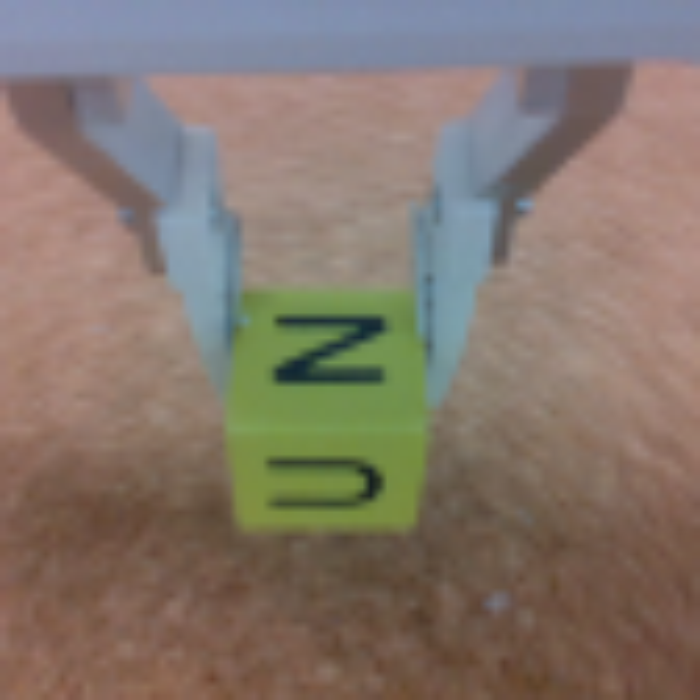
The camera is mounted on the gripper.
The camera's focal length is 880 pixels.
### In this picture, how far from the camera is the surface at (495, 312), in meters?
around 0.258 meters

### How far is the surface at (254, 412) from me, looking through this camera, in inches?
around 6.4 inches

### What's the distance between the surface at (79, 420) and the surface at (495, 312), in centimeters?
around 12.0 centimeters

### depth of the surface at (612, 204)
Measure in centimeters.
around 29.8 centimeters

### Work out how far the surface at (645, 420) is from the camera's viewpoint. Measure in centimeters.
around 23.9 centimeters

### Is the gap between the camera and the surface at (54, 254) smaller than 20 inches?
yes

